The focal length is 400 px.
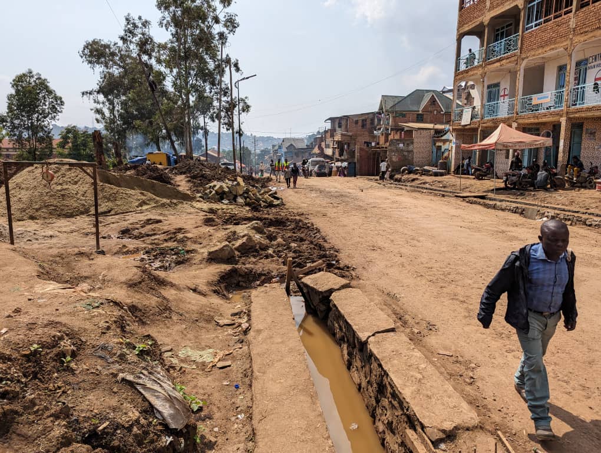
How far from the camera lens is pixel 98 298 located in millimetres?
4344

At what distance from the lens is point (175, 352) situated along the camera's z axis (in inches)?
179

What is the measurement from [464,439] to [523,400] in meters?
1.10

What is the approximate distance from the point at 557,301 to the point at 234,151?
33.5m

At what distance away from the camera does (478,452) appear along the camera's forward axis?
277 cm

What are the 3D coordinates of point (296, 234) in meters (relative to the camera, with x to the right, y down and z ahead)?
(-0.12, 0.22, 10.84)

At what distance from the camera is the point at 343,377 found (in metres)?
4.96

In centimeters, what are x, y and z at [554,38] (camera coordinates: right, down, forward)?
(1147, -849, 1808)

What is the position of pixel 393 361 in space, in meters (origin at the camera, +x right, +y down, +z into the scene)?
(0.89, 1.28, 3.82)

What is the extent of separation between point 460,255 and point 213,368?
6.08 metres

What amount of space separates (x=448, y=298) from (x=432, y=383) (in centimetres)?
296

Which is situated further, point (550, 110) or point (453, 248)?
point (550, 110)

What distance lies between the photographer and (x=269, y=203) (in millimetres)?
16453

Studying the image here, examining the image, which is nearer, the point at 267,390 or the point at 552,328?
the point at 552,328

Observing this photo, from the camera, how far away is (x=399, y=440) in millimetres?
3354

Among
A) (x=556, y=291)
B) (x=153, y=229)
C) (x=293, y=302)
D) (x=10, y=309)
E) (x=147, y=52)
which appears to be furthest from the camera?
(x=147, y=52)

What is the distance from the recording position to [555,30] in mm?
18047

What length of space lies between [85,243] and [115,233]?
132 centimetres

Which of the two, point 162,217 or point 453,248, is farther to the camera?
point 162,217

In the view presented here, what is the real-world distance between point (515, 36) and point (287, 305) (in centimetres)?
2160

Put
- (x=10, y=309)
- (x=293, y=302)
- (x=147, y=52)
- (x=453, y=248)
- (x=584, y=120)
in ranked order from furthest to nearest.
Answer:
(x=147, y=52) > (x=584, y=120) > (x=453, y=248) > (x=293, y=302) > (x=10, y=309)

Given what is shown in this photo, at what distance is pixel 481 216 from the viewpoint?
13.4 m

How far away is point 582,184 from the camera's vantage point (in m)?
16.3
